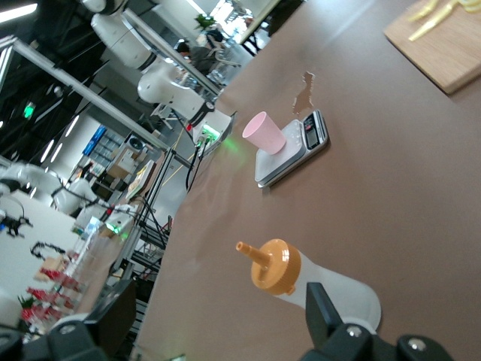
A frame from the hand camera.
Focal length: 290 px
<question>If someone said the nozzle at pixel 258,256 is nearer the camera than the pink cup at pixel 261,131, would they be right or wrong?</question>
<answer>Right.</answer>
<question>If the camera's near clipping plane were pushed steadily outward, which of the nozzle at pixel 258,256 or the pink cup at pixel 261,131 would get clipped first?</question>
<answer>The nozzle.</answer>
